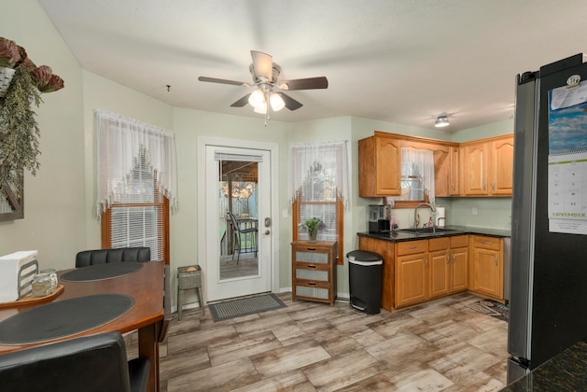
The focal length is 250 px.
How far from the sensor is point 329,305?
3.31m

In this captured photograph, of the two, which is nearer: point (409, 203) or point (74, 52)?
point (74, 52)

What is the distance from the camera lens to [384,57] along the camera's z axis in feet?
6.81

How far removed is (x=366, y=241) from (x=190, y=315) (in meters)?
2.46

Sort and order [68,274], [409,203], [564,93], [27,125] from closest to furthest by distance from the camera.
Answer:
[564,93]
[27,125]
[68,274]
[409,203]

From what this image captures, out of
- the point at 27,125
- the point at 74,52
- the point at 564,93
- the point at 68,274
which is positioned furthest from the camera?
the point at 74,52

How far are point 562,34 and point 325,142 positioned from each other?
2385 mm

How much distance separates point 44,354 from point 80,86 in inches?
94.5

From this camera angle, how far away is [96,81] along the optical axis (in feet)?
7.68

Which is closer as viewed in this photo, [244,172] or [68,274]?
[68,274]

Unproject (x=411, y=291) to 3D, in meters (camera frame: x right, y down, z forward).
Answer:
(1.49, 1.21, 3.17)

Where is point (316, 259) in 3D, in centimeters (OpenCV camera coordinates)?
(32, 86, 335)

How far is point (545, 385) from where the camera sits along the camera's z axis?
1.78ft

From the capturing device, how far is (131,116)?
2.66 metres

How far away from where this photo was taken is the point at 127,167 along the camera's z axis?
258cm

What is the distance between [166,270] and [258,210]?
2187 millimetres

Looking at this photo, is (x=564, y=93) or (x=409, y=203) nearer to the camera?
(x=564, y=93)

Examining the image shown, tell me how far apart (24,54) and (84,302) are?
1058mm

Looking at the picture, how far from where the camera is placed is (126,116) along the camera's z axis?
2.60 m

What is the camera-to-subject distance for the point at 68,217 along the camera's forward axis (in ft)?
6.52

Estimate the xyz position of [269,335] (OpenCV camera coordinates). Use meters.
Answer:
(-0.25, 1.45, 2.60)

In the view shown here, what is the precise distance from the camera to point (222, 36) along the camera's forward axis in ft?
5.92

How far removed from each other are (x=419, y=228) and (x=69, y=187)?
442 centimetres
